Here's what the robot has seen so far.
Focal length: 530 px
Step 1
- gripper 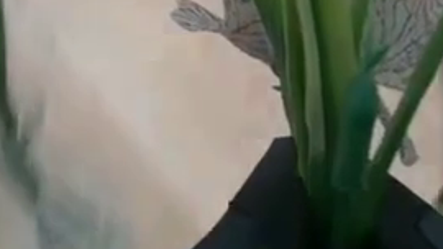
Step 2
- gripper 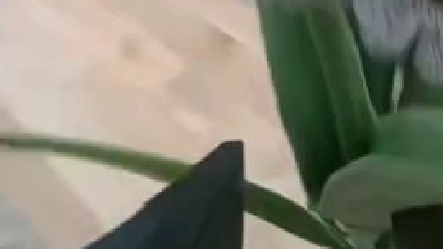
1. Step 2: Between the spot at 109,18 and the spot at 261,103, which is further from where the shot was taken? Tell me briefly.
The spot at 109,18, I'd say.
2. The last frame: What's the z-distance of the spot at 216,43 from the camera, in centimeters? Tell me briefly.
47.9 centimetres.
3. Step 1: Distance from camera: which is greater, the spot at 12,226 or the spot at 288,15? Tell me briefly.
Probably the spot at 12,226.
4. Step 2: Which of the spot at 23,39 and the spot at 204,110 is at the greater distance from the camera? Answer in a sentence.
That's the spot at 23,39.
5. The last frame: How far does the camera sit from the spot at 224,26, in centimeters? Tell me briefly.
Approximately 49.2 centimetres.
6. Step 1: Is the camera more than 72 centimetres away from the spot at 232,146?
no
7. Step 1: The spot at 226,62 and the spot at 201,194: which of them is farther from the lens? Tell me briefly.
Looks like the spot at 226,62.
